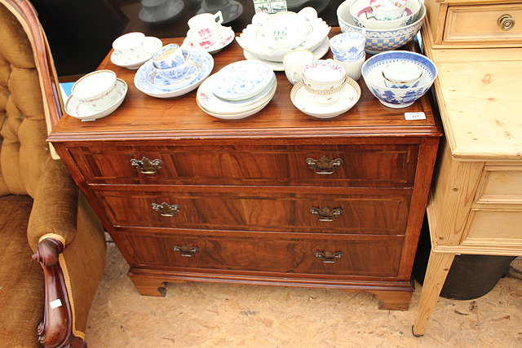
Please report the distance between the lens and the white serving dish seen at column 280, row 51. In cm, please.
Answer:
approximately 156 centimetres
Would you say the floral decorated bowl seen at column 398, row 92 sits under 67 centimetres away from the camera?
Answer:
nope
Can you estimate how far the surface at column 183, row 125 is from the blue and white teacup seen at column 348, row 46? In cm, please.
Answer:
approximately 43 centimetres
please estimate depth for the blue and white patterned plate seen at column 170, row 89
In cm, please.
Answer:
approximately 156 centimetres
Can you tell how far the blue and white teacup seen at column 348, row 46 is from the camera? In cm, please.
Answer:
approximately 148 centimetres
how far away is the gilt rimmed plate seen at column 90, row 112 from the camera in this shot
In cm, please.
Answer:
approximately 154 centimetres
